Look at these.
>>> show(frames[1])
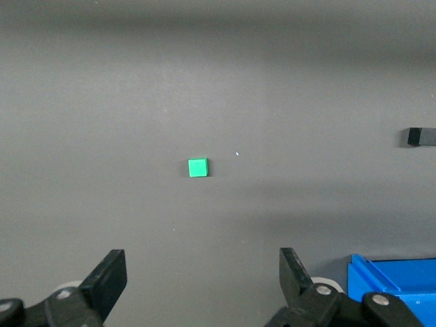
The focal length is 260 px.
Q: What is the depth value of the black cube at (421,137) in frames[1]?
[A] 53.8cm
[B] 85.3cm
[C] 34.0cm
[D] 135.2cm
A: [A] 53.8cm
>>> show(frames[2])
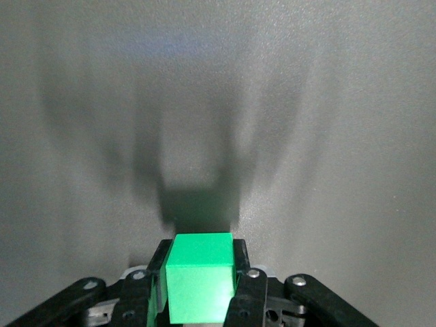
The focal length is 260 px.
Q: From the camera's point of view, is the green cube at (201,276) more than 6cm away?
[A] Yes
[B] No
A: [A] Yes
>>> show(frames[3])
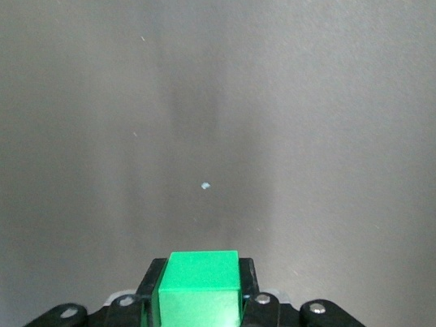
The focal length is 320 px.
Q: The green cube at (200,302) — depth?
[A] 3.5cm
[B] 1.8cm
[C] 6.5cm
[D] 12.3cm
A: [D] 12.3cm
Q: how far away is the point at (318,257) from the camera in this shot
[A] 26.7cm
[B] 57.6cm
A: [A] 26.7cm
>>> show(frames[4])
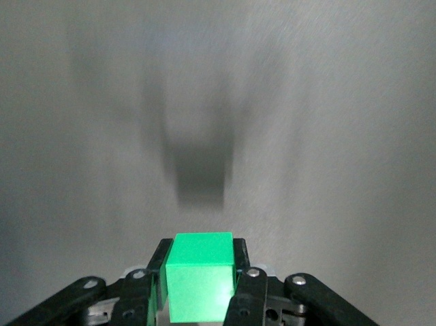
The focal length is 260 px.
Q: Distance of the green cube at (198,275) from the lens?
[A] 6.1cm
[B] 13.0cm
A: [B] 13.0cm
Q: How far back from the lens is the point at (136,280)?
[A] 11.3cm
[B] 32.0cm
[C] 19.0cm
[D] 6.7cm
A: [A] 11.3cm
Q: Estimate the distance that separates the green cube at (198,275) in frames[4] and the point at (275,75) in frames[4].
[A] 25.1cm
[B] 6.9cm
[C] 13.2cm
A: [C] 13.2cm
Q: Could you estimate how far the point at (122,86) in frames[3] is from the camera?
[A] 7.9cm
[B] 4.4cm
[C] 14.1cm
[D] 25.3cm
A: [D] 25.3cm
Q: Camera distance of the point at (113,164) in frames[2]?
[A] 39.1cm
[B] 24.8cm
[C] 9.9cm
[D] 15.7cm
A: [D] 15.7cm
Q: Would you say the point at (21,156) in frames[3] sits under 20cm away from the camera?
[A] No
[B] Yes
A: [A] No
